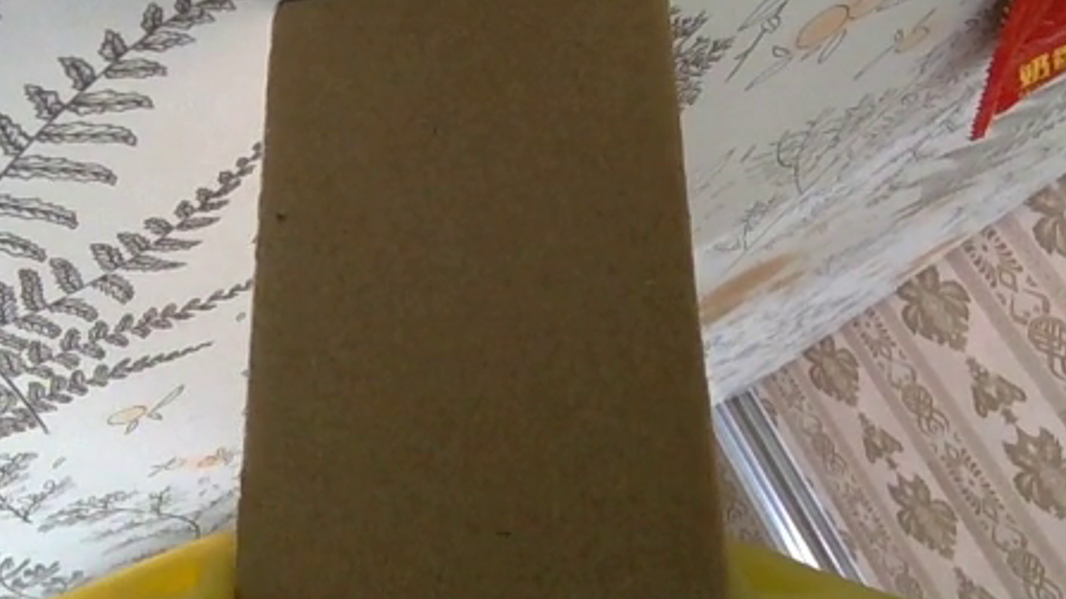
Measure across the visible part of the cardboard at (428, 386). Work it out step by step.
Actual size: about 3.8 cm
Edge pixels: (251, 386), (704, 386)
Size in pixels = 704 - 251 = 453 px
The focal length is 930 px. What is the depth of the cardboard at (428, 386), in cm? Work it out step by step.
Depth = focal length * actual size / size in pixels = 930 * 3.8 / 453 = 7.8 cm
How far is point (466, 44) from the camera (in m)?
0.087
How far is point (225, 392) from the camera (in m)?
0.206
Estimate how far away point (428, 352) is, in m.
0.079
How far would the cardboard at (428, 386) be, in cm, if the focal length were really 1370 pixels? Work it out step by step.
Depth = focal length * actual size / size in pixels = 1370 * 3.8 / 453 = 11.5 cm
